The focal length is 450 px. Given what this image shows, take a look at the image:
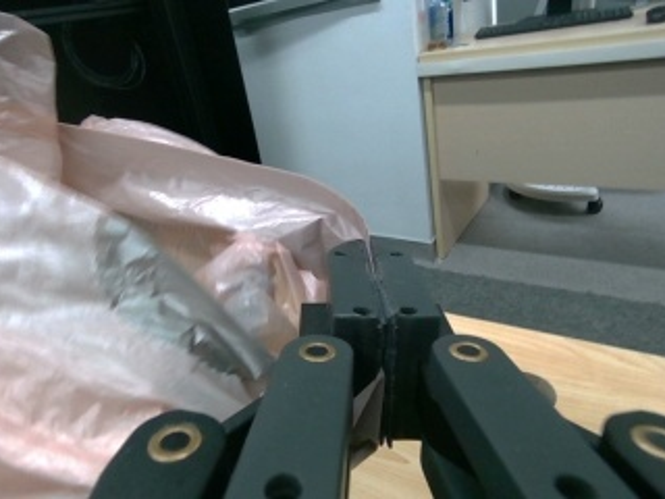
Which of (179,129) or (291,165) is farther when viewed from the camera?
(291,165)

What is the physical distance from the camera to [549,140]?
1.339 m

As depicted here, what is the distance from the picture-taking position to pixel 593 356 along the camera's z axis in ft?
1.363

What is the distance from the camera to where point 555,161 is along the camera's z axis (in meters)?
1.360

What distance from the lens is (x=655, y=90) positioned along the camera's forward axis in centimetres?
113.1

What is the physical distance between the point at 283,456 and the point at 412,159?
159.8cm

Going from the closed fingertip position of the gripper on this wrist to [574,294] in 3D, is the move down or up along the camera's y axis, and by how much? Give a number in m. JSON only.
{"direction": "down", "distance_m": 0.132}

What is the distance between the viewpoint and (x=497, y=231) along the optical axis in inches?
72.55

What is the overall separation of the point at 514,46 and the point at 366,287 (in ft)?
4.639

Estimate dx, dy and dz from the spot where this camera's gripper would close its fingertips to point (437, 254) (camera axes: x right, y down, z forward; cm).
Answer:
(39.5, 1.1, 162.4)

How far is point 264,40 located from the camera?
1.626 meters

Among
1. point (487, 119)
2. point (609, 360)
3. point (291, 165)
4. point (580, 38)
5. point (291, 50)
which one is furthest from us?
point (291, 165)

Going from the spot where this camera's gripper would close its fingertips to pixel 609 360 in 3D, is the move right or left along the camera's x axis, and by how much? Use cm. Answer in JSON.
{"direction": "right", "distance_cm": 24.3}

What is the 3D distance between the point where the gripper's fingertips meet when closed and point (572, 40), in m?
1.373

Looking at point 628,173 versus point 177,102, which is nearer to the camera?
point 628,173

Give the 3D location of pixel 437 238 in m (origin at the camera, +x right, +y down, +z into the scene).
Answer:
(0.395, -0.043, 1.708)

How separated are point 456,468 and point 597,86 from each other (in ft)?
4.583

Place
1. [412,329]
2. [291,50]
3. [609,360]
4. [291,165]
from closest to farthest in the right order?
[412,329]
[609,360]
[291,50]
[291,165]

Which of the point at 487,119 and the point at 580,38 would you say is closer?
the point at 580,38

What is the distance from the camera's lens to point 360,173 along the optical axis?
67.63 inches

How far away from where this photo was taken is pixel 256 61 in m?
1.684

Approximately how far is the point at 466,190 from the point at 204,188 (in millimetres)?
1791

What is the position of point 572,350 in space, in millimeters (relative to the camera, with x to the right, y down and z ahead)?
(226, 95, 426)

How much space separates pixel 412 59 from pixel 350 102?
26.9 cm

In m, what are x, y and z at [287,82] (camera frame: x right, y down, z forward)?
(-0.165, -0.618, 1.661)

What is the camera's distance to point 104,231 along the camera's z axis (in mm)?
169

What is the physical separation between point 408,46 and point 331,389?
1496 mm
